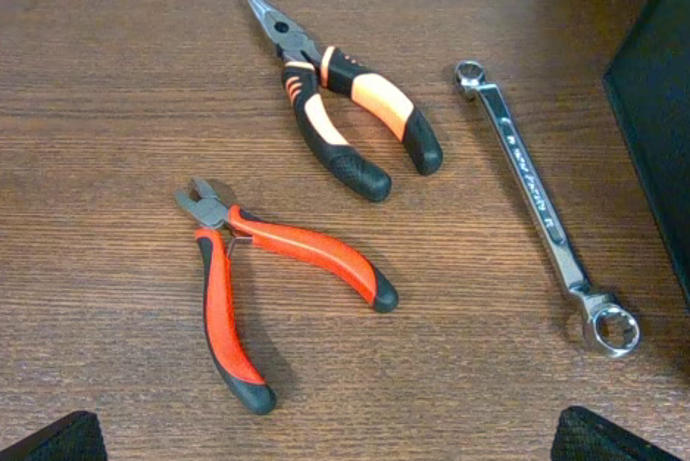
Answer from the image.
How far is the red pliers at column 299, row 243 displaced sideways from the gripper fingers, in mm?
Estimate: 13 millimeters left.
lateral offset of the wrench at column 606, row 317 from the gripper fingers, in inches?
4.4 inches right to line up with the wrench at column 606, row 317.
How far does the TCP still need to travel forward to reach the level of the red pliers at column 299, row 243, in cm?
The red pliers at column 299, row 243 is 11.3 centimeters ahead.
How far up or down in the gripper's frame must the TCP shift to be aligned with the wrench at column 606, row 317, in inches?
For the arm to point straight at the wrench at column 606, row 317, its up/down shift in the gripper's frame is 1.2 inches down.
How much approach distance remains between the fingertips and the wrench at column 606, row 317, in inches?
Estimated 3.6 inches.
